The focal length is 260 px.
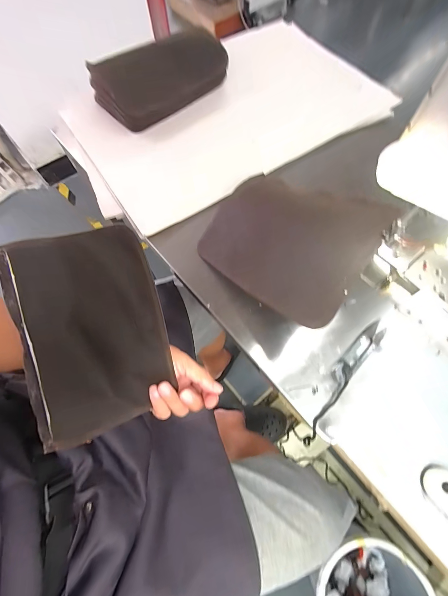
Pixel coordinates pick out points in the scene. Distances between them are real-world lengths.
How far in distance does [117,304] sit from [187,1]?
2.726m

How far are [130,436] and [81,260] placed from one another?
0.810 ft

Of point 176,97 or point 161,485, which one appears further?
point 176,97

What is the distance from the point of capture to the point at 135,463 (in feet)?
1.175

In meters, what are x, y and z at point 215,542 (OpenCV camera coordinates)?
(-0.012, 0.335, 0.361)

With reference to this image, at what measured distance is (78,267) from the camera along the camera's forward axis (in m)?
0.303

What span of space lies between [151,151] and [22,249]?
11.36 inches

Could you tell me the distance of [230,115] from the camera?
0.509 metres

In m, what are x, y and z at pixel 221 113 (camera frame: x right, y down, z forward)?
(-0.005, -0.349, 0.498)

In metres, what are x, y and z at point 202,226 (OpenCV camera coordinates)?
(-0.035, -0.114, 0.418)

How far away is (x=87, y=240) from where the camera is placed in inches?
11.60

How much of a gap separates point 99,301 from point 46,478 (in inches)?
7.96

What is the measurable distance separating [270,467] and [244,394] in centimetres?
49.3

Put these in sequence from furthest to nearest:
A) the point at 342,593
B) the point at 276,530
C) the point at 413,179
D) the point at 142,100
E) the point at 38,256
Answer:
the point at 342,593 > the point at 142,100 > the point at 276,530 > the point at 38,256 > the point at 413,179

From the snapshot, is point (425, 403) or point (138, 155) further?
point (138, 155)

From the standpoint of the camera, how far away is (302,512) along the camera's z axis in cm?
40.2

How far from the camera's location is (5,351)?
0.307 metres

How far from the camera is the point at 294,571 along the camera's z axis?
0.379 meters

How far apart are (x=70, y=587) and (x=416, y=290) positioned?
18.86 inches

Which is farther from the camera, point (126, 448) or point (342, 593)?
point (342, 593)

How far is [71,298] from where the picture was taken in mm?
306

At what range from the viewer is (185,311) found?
54.5 cm

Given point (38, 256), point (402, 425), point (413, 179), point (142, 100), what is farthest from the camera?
point (142, 100)
